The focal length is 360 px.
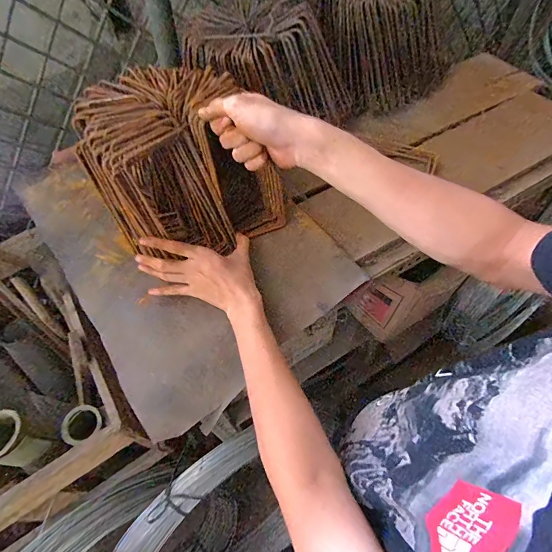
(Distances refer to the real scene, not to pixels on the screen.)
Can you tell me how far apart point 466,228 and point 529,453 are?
0.691 feet

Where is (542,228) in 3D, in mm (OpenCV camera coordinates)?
(250, -44, 335)

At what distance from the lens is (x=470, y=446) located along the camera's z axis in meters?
0.26

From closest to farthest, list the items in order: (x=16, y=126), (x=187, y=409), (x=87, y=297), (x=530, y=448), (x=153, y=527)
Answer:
1. (x=530, y=448)
2. (x=187, y=409)
3. (x=87, y=297)
4. (x=153, y=527)
5. (x=16, y=126)

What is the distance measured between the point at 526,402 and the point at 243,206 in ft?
1.48

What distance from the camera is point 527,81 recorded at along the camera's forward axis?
798mm

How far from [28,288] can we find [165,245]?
0.71 m

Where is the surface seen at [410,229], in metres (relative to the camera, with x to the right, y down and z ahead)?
(0.140, -0.048, 0.371)

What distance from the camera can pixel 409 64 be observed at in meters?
0.72

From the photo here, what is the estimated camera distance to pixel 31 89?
79.4cm

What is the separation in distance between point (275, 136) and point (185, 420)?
345 millimetres

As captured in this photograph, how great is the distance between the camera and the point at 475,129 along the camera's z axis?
75.3 centimetres

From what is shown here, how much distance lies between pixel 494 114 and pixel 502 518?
0.80m

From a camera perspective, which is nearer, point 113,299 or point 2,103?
point 113,299

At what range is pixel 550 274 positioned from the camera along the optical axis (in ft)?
1.03

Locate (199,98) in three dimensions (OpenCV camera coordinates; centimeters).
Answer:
(-10.4, -24.2, 48.8)

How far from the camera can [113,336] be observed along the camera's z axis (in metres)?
0.48

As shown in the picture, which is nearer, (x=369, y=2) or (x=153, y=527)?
(x=369, y=2)

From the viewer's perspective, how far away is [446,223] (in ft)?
1.16

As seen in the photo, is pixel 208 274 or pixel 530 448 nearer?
pixel 530 448

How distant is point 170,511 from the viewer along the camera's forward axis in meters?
0.71

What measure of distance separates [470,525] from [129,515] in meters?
0.91

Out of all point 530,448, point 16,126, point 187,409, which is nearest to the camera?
point 530,448
